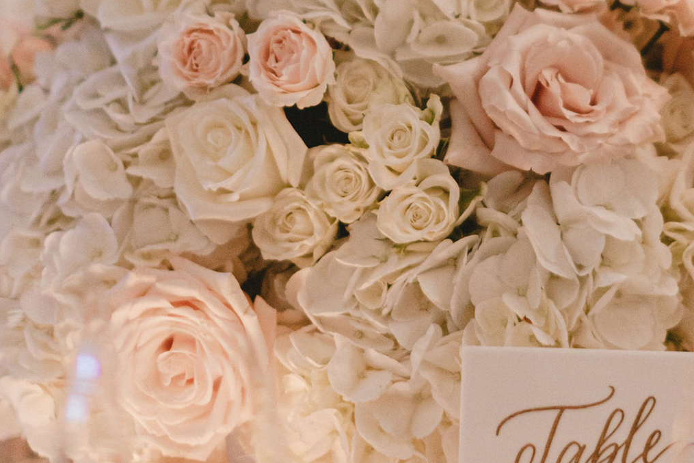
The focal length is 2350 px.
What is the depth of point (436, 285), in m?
0.836
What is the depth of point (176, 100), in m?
0.876
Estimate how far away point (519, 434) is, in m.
0.805
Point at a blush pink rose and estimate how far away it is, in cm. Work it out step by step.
Location: (551, 97)
Edge pixels: (453, 111), (657, 83)
Size in the image = sqrt((657 - 453)**2 + (111 - 83)**2) = 206 px
Actual size ~ 7.4 cm
Distance from the camera = focal length * actual size / size in the image = 2350 * 7.4 / 206 = 84.4 cm
